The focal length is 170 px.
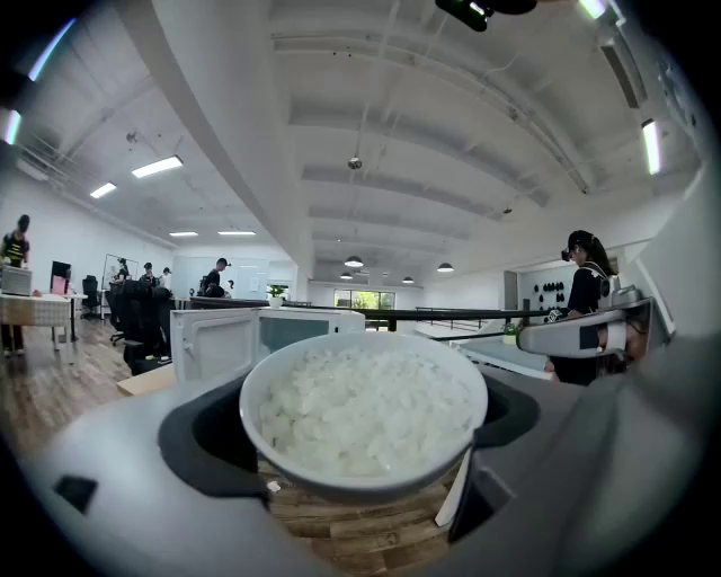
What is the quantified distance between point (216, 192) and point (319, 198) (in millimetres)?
2513

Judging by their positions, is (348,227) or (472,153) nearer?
(472,153)

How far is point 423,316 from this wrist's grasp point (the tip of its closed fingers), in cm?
126.6

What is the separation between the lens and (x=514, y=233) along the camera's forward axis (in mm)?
4270

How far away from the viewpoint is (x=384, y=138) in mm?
2183

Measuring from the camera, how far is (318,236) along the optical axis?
547.9cm

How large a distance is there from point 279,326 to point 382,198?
406.2cm

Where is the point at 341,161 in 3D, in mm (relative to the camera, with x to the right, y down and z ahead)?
(-378, -2461, 2818)

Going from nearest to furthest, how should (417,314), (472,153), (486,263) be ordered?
(417,314)
(472,153)
(486,263)

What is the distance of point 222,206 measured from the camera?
348.7 centimetres

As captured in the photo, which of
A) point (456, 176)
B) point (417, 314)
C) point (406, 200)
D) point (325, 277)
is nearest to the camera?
point (417, 314)

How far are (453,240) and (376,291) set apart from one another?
3.359 meters

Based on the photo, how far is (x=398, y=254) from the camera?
6.216m

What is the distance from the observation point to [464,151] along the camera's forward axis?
219.8 centimetres

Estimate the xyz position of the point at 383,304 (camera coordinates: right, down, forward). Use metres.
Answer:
(0.847, 0.608, 6.459)

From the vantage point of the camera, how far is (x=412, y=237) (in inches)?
212.71

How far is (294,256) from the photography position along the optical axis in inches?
154.61

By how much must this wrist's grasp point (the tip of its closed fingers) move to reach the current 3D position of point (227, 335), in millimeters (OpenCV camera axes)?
(-400, 82, 301)

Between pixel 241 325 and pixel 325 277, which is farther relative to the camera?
pixel 325 277

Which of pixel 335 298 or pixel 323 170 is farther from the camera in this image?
pixel 335 298

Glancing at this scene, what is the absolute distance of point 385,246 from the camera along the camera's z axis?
5645 mm

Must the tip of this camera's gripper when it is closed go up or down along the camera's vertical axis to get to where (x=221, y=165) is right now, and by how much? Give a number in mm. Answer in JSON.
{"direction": "up", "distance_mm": 1156}

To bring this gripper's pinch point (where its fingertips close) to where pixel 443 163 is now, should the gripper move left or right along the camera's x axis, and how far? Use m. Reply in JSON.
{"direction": "right", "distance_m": 1.550}

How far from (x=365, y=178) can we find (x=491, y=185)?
9.348 feet

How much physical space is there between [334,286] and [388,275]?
2.175 m

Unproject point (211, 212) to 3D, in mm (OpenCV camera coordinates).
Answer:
(-4206, -2151, 3597)

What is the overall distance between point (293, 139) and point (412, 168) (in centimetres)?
226.4
